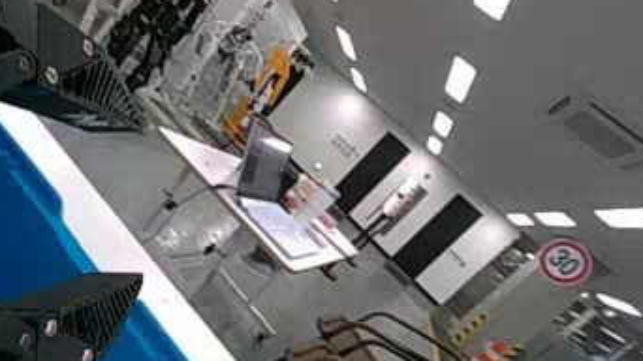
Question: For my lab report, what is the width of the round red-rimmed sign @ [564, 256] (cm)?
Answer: 49.4cm

